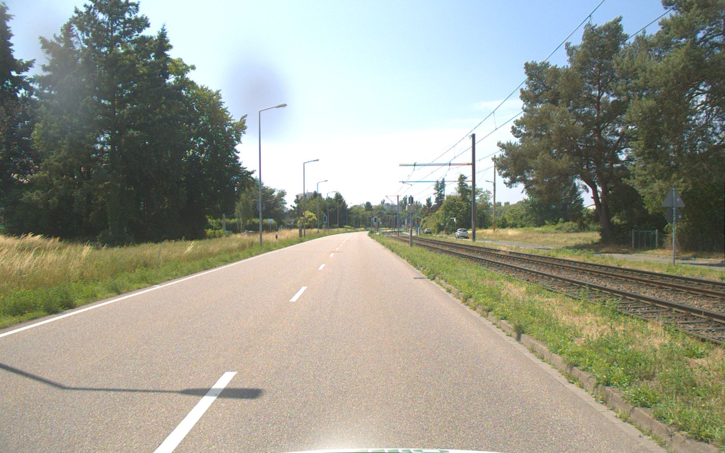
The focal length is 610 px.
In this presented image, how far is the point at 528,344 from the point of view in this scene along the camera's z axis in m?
7.80

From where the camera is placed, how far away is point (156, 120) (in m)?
49.6

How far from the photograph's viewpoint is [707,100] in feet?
88.8

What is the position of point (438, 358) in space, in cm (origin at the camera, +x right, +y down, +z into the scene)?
(79, 148, 694)

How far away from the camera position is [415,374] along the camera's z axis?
6.20 meters

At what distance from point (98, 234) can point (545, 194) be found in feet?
114

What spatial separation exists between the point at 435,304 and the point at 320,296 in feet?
8.58

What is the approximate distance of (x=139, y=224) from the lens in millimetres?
59971

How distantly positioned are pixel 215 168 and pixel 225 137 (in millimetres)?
3343

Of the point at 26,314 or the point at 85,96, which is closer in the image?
the point at 26,314

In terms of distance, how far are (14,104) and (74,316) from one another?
175ft

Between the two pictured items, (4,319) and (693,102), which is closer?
(4,319)

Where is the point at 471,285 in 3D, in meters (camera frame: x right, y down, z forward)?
(2.24, 1.29, 13.19)

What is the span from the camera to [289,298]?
1248cm

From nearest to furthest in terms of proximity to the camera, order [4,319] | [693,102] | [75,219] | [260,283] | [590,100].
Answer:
1. [4,319]
2. [260,283]
3. [693,102]
4. [590,100]
5. [75,219]

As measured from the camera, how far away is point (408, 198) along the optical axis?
127 ft

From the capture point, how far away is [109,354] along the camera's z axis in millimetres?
6984

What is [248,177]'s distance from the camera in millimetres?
66439

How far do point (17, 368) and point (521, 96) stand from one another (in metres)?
47.2

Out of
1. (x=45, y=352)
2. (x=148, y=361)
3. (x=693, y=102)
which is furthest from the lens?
(x=693, y=102)

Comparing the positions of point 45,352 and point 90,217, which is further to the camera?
point 90,217

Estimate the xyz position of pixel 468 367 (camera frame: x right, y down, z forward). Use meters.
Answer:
(1.05, 1.47, 6.47)

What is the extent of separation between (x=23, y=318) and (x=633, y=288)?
14.1m
